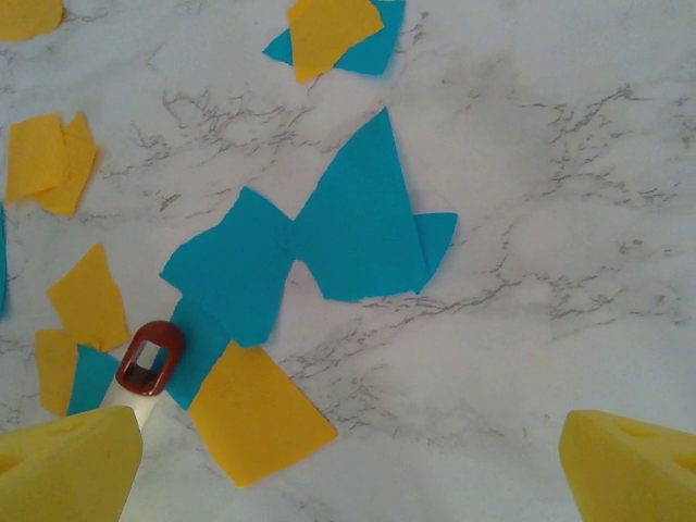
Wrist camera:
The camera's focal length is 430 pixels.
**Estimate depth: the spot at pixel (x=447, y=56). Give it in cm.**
Its depth is about 19.2 centimetres.

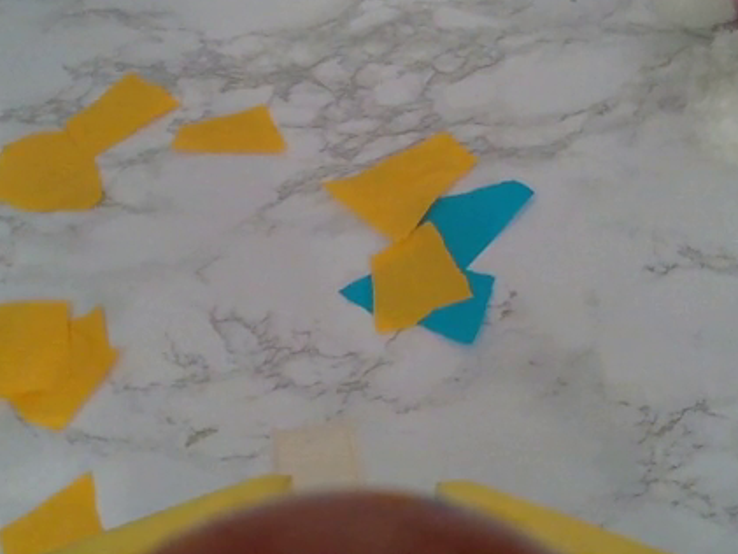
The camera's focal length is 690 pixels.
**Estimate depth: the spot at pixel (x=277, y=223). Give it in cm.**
Its depth is about 36.4 centimetres.

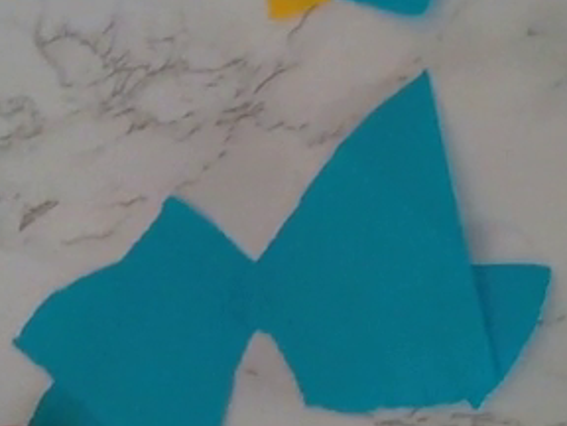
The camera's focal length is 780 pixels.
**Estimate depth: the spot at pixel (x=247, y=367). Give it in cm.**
Its depth is about 20.3 centimetres.

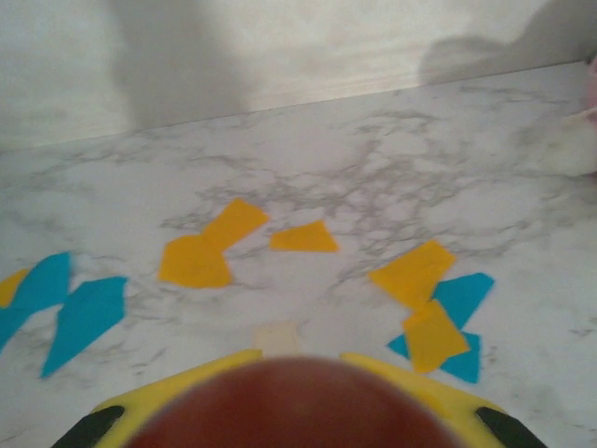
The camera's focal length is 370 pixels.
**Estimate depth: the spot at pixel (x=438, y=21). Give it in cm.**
Its depth is about 42.1 centimetres.

